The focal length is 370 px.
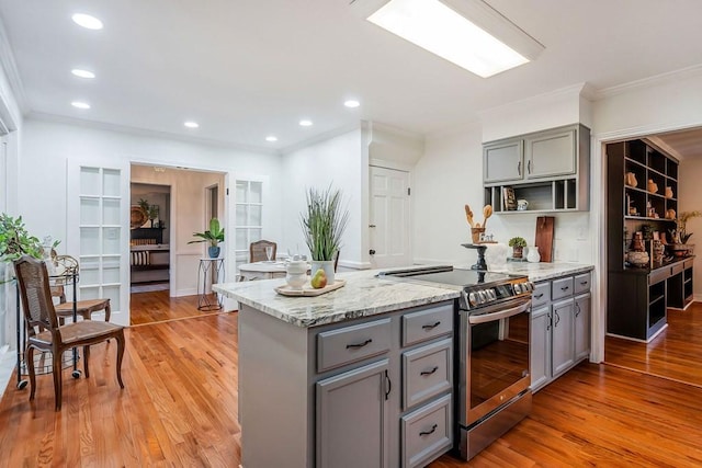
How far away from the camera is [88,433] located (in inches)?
88.4

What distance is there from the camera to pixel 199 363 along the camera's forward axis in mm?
3383

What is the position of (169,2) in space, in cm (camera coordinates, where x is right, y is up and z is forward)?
(-102, 130, 207)

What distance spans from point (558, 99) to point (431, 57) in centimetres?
148

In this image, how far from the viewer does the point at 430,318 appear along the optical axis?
1897 millimetres

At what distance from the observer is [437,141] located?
4.83 m

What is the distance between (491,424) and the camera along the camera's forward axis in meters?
2.15

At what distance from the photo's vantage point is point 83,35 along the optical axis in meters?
2.41

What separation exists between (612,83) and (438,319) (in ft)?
9.12

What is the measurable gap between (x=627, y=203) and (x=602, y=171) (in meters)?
1.37

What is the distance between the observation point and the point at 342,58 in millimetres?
2746

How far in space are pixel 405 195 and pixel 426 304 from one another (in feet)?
10.7

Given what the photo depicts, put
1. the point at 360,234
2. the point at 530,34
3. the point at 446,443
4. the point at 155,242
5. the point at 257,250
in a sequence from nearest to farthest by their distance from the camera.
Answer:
the point at 446,443 < the point at 530,34 < the point at 360,234 < the point at 257,250 < the point at 155,242

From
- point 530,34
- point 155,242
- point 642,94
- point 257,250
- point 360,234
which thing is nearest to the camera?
point 530,34

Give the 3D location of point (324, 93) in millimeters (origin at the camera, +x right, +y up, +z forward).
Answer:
(-253, 1324, 3471)

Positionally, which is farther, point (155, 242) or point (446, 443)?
point (155, 242)

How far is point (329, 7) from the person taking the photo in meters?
2.11

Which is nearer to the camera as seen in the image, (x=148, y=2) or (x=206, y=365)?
(x=148, y=2)

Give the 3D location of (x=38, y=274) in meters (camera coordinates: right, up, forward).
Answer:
(-2.20, -0.29, 2.60)

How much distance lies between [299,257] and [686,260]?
21.4 feet

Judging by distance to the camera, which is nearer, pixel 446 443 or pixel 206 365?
pixel 446 443

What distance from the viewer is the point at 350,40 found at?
97.3 inches

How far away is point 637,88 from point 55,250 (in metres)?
6.00
